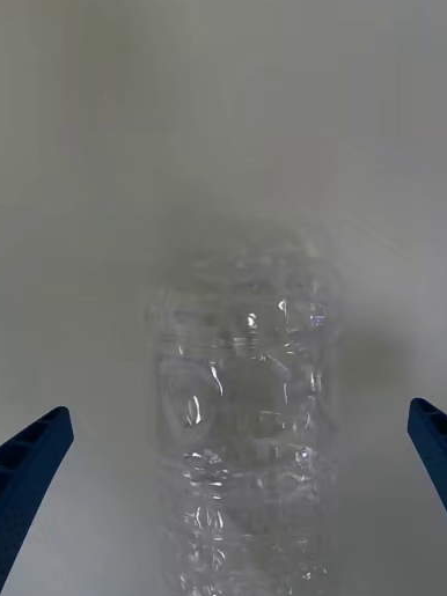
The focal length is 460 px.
estimated depth of the PET bottle @ (246, 435)	16.9 centimetres
straight-line distance the PET bottle @ (246, 435) to the spot at pixel (71, 186)	11.2 centimetres
measured depth of the spot at pixel (232, 227)	16.4 centimetres
measured depth of the spot at pixel (71, 186)	16.9 centimetres
